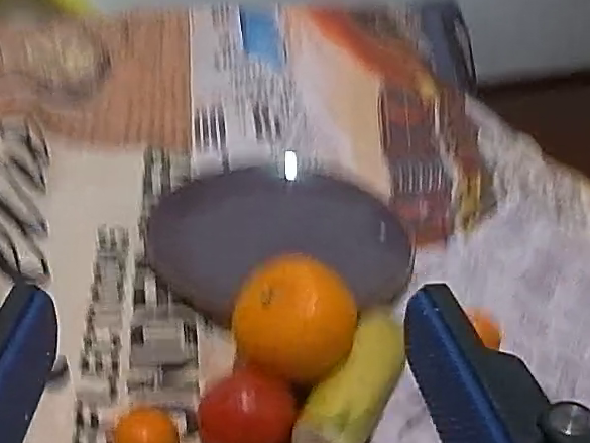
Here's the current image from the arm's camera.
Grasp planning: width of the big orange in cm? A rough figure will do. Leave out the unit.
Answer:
7
